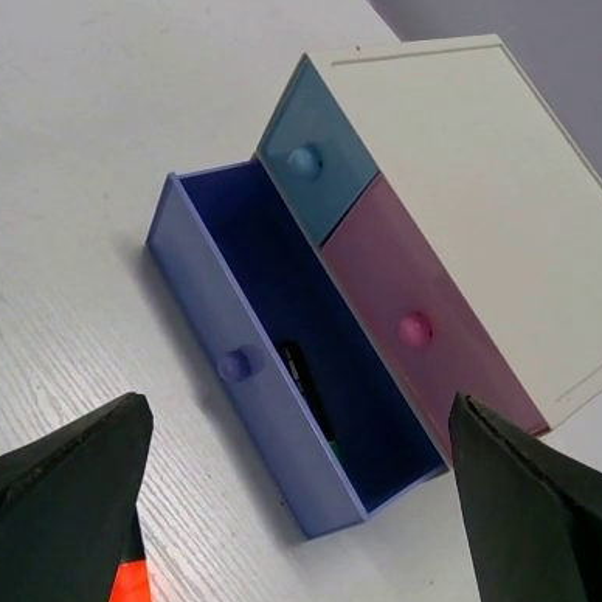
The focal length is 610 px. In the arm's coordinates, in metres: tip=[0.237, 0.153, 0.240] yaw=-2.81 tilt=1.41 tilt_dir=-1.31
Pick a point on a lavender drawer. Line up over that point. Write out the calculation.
Lavender drawer: pixel (235, 368)
Going straight down, the gripper lands at: (137, 556)
Error right in the image ≈ 0.033 m
Error up in the image ≈ 0.102 m
Image right, in the arm's axes = (cos(yaw), sin(yaw)) = (cos(-2.81), sin(-2.81)) = (-0.946, -0.326)
Image up, in the arm's axes = (-sin(yaw), cos(yaw)) = (0.326, -0.946)
Move = error right * image right + error up * image up = 0.033 * (-0.946, -0.326) + 0.102 * (0.326, -0.946) = (0.002, -0.107) m
Goal = tip + move = (0.237, 0.153) + (0.002, -0.107) = (0.239, 0.046) m
Length of the move = sqrt(0.002^2 + (-0.107)^2) = 0.107 m
Lined up before the move (within 0.02 m)? 0.107 >= 0.02, so no
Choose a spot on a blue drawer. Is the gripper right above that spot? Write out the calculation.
Blue drawer: pixel (314, 151)
Going straight down, the gripper lands at: (137, 556)
Error right in the image ≈ 0.042 m
Error up in the image ≈ 0.200 m
Image right, in the arm's axes = (cos(yaw), sin(yaw)) = (cos(-2.81), sin(-2.81)) = (-0.946, -0.326)
Image up, in the arm's axes = (-sin(yaw), cos(yaw)) = (0.326, -0.946)
Move = error right * image right + error up * image up = 0.042 * (-0.946, -0.326) + 0.200 * (0.326, -0.946) = (0.025, -0.203) m
Goal = tip + move = (0.237, 0.153) + (0.025, -0.203) = (0.262, -0.050) m
Length of the move = sqrt(0.025^2 + (-0.203)^2) = 0.205 m
Lined up (within 0.02 m)? 0.205 >= 0.02, so no
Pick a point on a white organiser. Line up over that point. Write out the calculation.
White organiser: pixel (495, 194)
Going straight down, the gripper lands at: (137, 556)
Error right in the image ≈ 0.141 m
Error up in the image ≈ 0.181 m
Image right, in the arm's axes = (cos(yaw), sin(yaw)) = (cos(-2.81), sin(-2.81)) = (-0.946, -0.326)
Image up, in the arm's axes = (-sin(yaw), cos(yaw)) = (0.326, -0.946)
Move = error right * image right + error up * image up = 0.141 * (-0.946, -0.326) + 0.181 * (0.326, -0.946) = (-0.074, -0.217) m
Goal = tip + move = (0.237, 0.153) + (-0.074, -0.217) = (0.163, -0.064) m
Length of the move = sqrt((-0.074)^2 + (-0.217)^2) = 0.229 m
Lined up before the move (within 0.02 m)? 0.229 >= 0.02, so no
